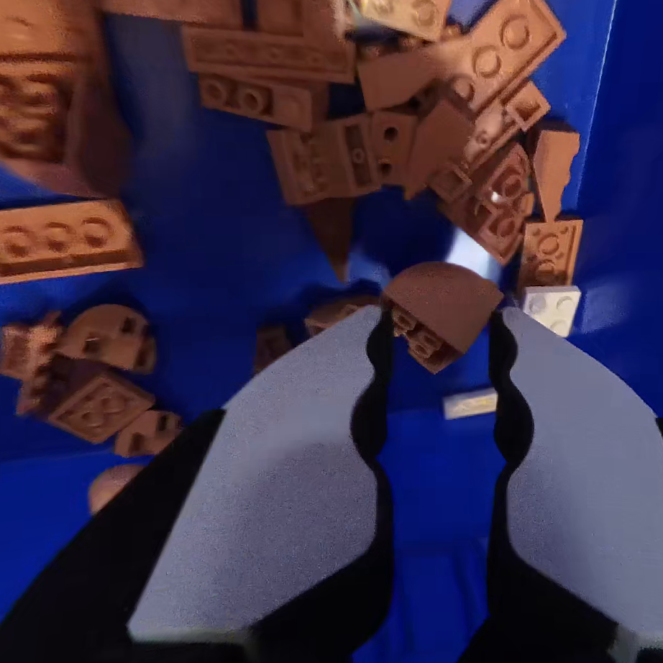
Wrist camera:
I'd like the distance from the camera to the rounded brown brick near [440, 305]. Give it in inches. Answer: 5 in
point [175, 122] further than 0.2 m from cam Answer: no
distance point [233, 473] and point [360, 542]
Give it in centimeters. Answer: 2 cm
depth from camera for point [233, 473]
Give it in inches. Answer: 3 in
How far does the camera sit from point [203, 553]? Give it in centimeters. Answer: 7 cm
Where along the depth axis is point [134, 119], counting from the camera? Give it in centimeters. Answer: 13 cm
